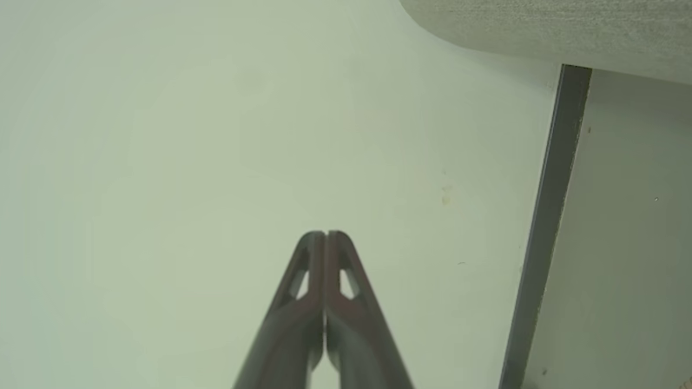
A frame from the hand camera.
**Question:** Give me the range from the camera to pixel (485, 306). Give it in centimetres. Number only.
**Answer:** 78.4

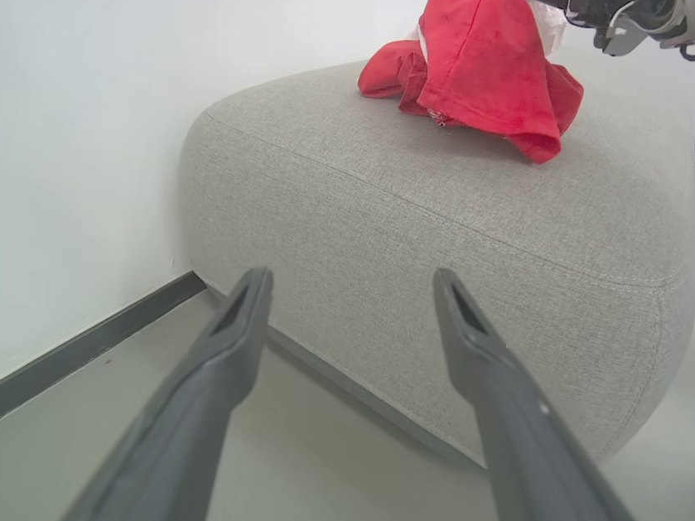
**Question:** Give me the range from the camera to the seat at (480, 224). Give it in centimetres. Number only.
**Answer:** 33.2

